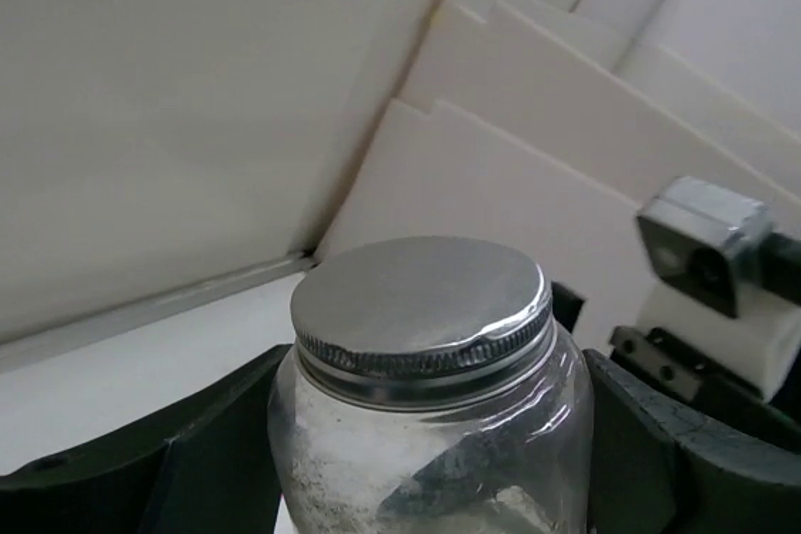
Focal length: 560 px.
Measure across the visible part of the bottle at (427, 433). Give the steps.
Physical span ≈ 6.9 cm
Edges: (269, 433), (591, 433)
Span in the image = 591 − 269 = 322 px
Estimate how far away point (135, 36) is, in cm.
53.9
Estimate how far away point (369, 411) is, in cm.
10.0
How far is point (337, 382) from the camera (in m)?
0.10
